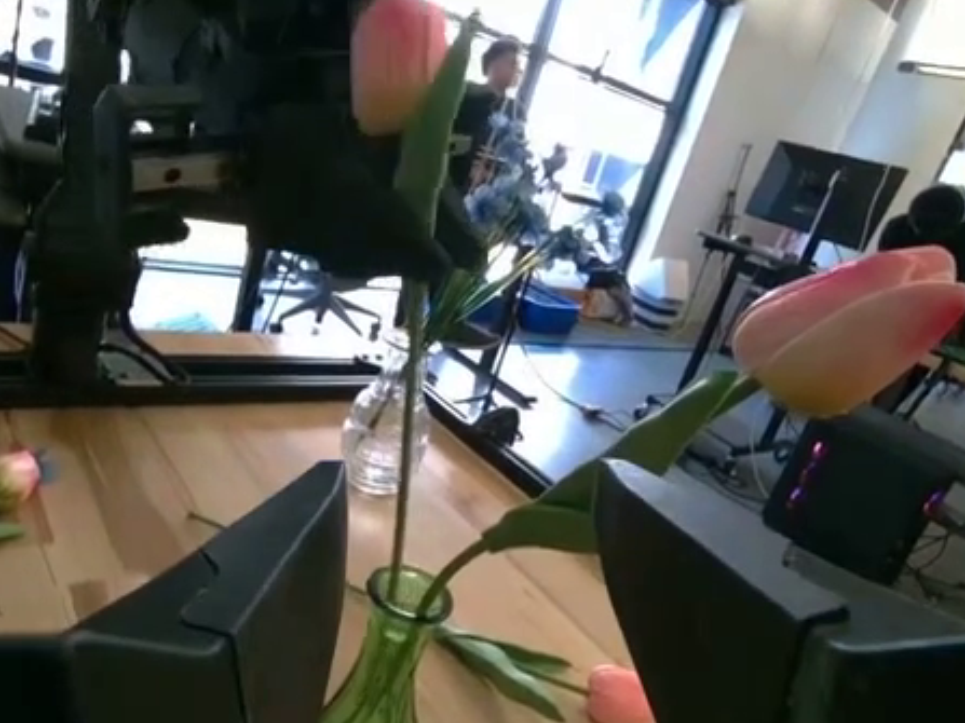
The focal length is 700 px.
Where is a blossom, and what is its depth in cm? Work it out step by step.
Pixel: (845, 326)
Endpoints: (823, 272), (886, 382)
Size in the image = √((886 - 823)² + (382 - 272)²) = 127 px
Actual size ≈ 2.7 cm
Distance = focal length × actual size / size in the image = 700 × 2.7 / 127 = 14.9 cm
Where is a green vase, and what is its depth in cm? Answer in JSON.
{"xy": [389, 652], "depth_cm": 28.4}
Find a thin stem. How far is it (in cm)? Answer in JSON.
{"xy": [417, 285], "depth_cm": 25.1}
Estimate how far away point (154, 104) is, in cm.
21.5
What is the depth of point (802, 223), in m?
3.264
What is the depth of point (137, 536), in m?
0.467
